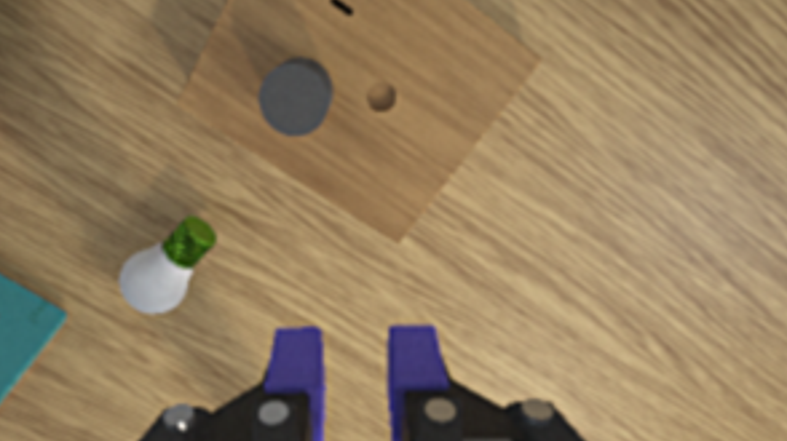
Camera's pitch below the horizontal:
68 deg
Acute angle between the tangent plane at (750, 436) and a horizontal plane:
0 deg
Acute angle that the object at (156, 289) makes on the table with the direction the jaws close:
44 deg
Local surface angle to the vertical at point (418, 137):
90 deg
